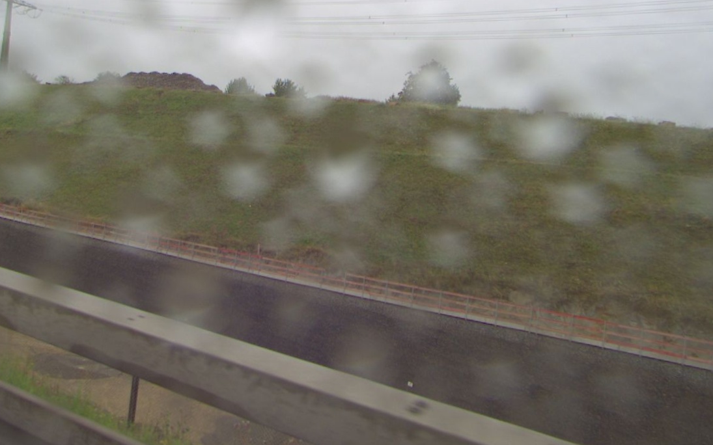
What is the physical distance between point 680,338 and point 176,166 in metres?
49.9

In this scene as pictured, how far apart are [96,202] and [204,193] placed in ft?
43.2

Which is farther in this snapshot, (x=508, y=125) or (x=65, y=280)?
(x=508, y=125)

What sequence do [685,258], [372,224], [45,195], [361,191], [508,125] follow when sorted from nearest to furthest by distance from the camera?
[685,258], [372,224], [361,191], [508,125], [45,195]

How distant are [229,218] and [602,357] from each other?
3263cm

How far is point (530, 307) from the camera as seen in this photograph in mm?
39429

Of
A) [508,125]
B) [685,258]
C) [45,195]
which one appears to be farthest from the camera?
[45,195]

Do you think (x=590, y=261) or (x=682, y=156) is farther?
(x=682, y=156)

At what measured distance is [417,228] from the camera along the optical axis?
5110 cm

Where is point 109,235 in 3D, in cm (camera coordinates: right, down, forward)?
(-2277, 125, 5704)

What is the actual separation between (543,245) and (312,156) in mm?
25591

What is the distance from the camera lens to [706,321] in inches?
1557

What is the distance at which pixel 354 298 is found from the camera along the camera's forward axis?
44.7 meters

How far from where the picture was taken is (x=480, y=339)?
134 feet

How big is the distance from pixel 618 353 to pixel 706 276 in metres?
9.17

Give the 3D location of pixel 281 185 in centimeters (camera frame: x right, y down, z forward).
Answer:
(-728, -347, 6094)

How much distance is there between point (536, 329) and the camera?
3927 centimetres

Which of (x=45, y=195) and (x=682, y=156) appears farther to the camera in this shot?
(x=45, y=195)

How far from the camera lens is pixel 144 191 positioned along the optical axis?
65.9m

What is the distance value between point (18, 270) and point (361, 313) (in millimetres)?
40006

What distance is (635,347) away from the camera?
37.1m

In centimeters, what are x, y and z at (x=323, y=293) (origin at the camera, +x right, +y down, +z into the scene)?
(-248, 479, 4586)

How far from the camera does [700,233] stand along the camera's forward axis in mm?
45405
